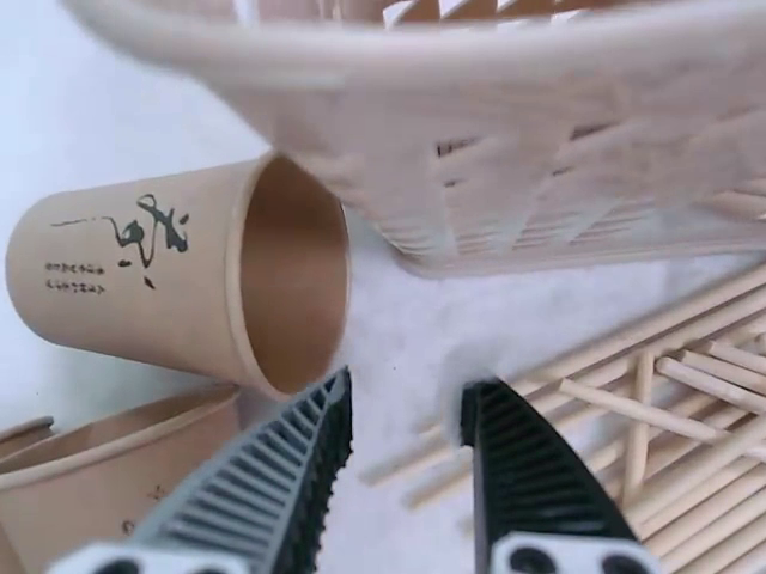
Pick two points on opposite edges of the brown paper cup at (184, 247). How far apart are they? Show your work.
Physical size ≈ 5.6 cm
Edge pixels: (156, 364), (204, 170)
Apparent size = √((204 - 156)² + (364 - 170)²) = 200 px
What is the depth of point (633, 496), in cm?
16.6
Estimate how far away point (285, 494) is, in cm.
9.0
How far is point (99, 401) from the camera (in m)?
0.21
